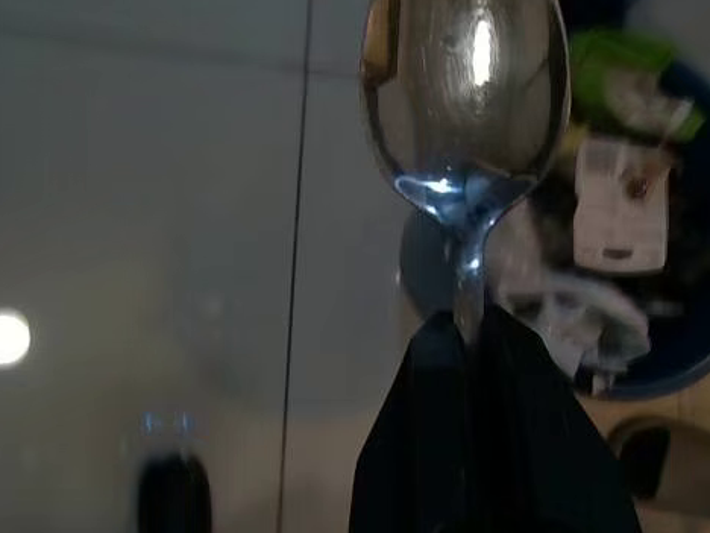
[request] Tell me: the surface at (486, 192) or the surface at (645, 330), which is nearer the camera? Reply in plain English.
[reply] Looking at the surface at (486, 192) and the surface at (645, 330), the camera sits closer to the surface at (486, 192).
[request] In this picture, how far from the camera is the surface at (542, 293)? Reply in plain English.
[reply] From the viewpoint of this photo, the surface at (542, 293) is 41.8 cm away.
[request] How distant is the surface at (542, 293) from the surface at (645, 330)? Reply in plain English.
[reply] From the surface at (645, 330) to the surface at (542, 293) it is 8.6 cm.
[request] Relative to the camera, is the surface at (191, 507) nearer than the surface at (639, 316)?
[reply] No
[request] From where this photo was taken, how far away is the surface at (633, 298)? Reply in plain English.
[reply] The camera depth at the surface at (633, 298) is 44.8 cm.
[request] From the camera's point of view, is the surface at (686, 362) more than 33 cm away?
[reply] Yes
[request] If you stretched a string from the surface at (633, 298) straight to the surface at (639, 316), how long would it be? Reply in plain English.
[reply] The distance separating the surface at (633, 298) and the surface at (639, 316) is roughly 1.7 cm.
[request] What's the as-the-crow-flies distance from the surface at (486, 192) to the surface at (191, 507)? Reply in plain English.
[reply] The actual distance between the surface at (486, 192) and the surface at (191, 507) is close to 58.4 cm.
